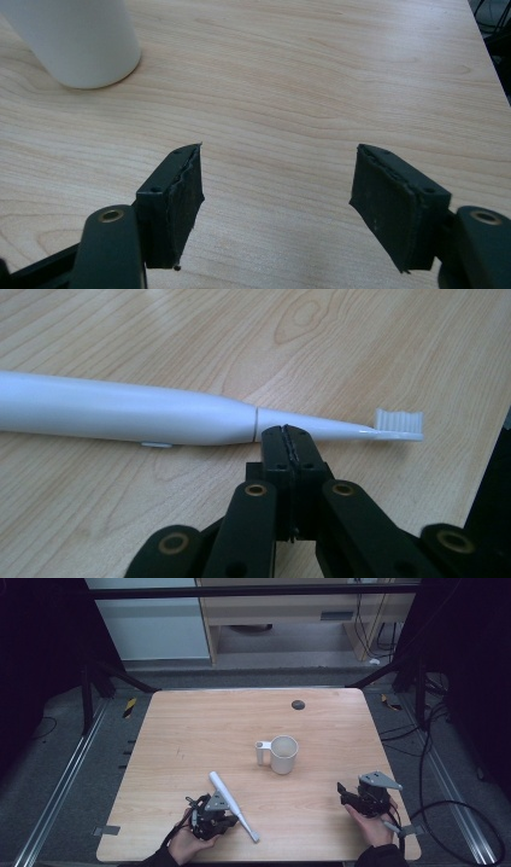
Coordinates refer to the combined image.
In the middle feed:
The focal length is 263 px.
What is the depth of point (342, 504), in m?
0.066
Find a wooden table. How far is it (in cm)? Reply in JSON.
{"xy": [391, 343], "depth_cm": 16.2}
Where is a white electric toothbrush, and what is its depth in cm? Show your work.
Position in the image: (181, 412)
Edge pixels: (207, 445), (212, 396)
Apparent size = sqrt((212 - 207)^2 + (445 - 396)^2) = 49 px
Actual size: about 2.2 cm
Depth = focal length * actual size / apparent size = 263 * 2.2 / 49 = 11.8 cm
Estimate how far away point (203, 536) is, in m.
0.061
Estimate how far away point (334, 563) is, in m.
0.068
